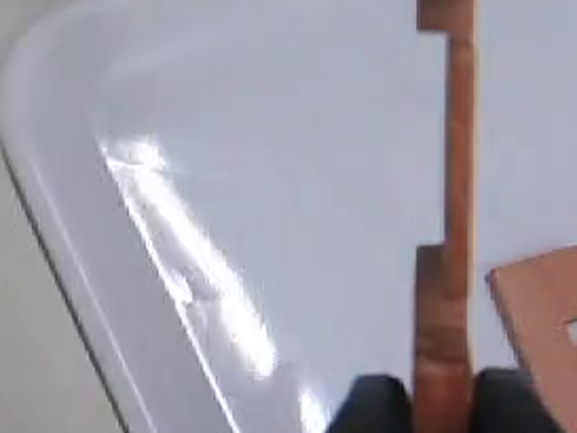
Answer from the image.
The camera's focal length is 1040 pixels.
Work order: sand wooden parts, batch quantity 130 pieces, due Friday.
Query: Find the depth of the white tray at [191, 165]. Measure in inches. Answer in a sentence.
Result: The distance between the lens and the white tray at [191, 165] is 10.2 inches.
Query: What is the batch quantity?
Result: 130 pieces
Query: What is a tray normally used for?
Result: holding or carrying things
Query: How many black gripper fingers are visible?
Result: There are two black gripper fingers.
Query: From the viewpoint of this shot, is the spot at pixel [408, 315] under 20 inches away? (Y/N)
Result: Y
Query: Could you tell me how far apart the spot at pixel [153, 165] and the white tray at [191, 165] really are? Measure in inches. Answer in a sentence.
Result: The vector from the spot at pixel [153, 165] to the white tray at [191, 165] has a length of 0.4 inches.
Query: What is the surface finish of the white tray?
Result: smooth and glossy
